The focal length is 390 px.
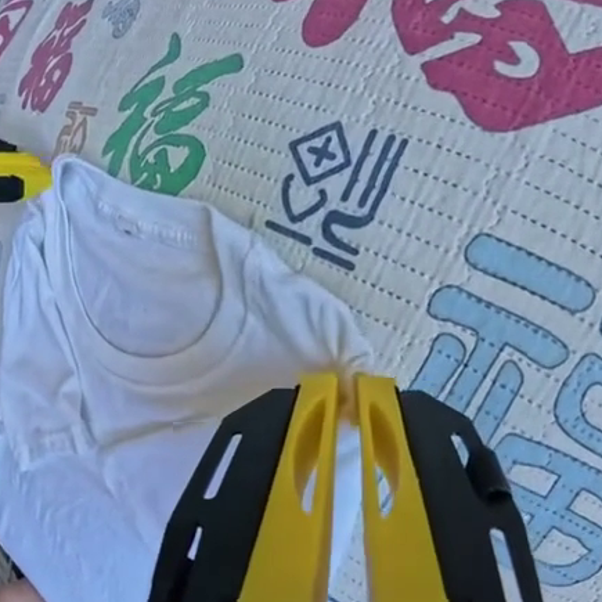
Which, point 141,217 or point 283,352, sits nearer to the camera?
point 283,352

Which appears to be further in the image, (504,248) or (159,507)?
(159,507)

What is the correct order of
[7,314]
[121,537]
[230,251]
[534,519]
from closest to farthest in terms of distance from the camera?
[534,519], [230,251], [121,537], [7,314]

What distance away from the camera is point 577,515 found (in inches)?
5.13

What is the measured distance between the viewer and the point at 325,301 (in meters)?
0.181

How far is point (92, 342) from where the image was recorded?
0.880ft

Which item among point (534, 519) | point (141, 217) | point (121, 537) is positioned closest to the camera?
point (534, 519)

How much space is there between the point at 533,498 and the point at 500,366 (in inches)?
2.61

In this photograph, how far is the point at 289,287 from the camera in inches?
7.44

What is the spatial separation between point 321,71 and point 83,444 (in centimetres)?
31.7

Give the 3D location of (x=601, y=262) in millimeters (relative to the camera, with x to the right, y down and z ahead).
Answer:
(121, -22, 130)

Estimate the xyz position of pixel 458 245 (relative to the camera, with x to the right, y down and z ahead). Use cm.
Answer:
(6.6, -2.6, 15.8)

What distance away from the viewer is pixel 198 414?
8.80 inches

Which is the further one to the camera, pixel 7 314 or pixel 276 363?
pixel 7 314

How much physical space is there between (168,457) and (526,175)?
25.8cm

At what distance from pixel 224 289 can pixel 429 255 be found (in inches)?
4.20

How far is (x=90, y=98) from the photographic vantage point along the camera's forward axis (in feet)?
0.928

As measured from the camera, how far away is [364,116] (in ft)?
0.579

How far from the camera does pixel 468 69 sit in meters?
0.154

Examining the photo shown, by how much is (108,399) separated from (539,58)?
0.328 m

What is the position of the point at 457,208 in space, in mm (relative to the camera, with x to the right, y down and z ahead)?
(65, -42, 158)

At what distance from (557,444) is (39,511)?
1.711 ft

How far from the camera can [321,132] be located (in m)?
0.187
